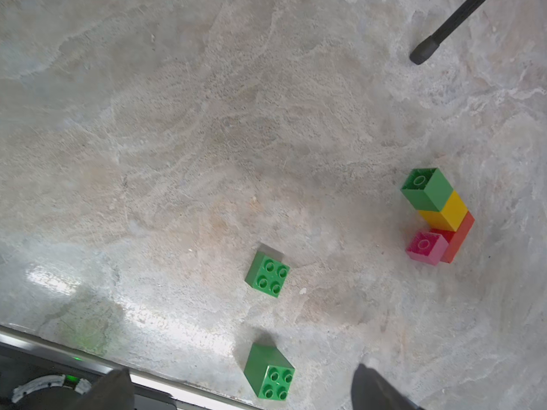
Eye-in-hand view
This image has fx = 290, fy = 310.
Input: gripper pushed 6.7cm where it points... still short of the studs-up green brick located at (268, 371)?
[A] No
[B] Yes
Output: [B]
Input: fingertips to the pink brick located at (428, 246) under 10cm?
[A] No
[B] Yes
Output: [A]
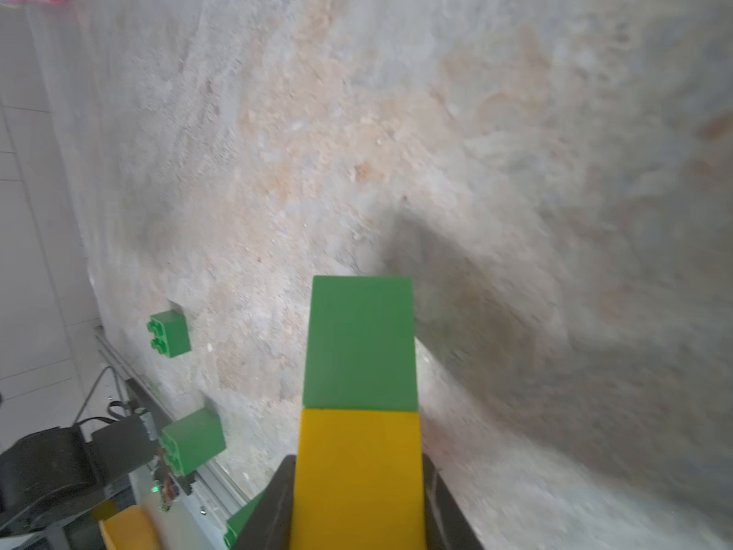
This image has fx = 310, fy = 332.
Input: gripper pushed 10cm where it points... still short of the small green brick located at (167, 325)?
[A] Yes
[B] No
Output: [A]
